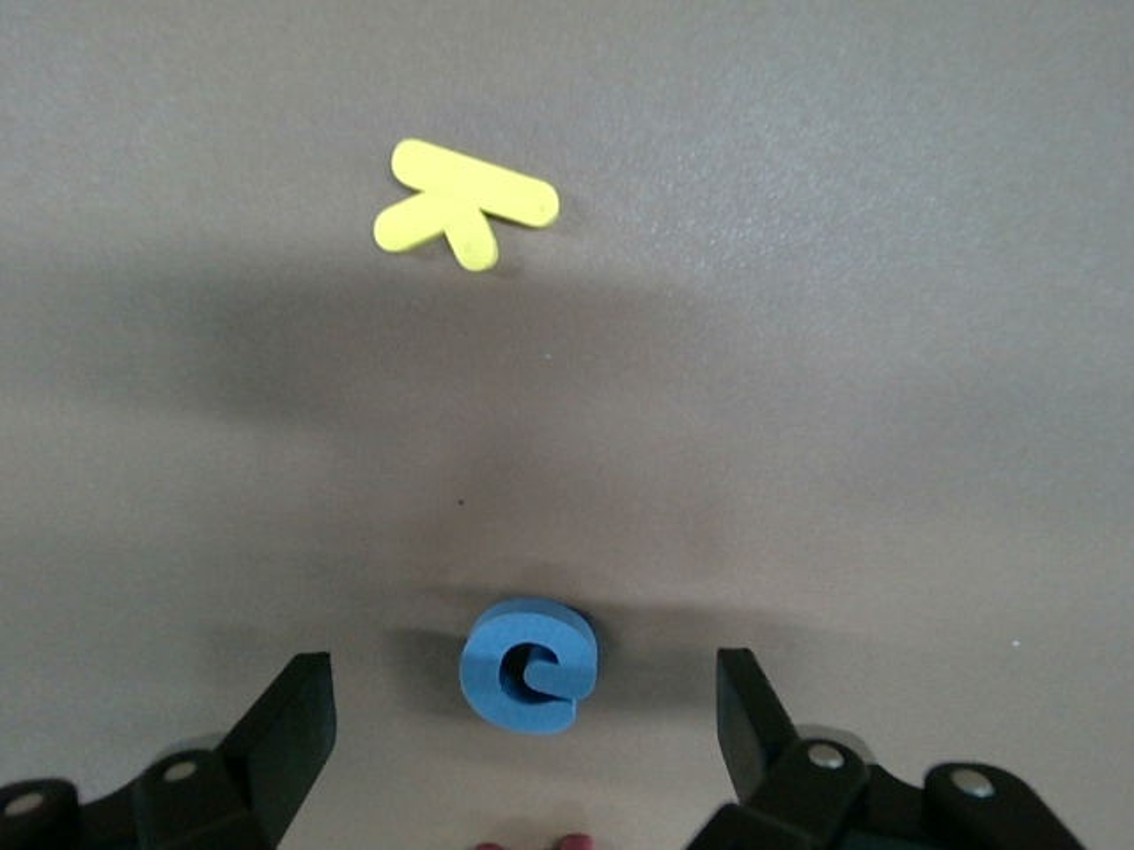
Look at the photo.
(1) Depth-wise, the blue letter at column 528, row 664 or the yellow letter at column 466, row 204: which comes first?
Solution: yellow letter
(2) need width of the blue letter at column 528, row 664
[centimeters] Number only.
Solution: 3.1
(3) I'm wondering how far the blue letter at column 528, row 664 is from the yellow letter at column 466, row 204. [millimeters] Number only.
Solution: 101
